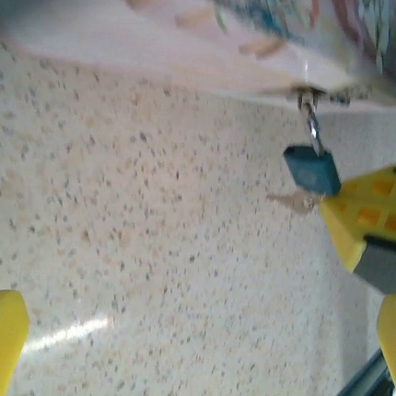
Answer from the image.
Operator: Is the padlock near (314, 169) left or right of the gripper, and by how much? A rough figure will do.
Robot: right by 5 cm
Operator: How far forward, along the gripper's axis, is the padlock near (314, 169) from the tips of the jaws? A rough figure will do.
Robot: 9 cm
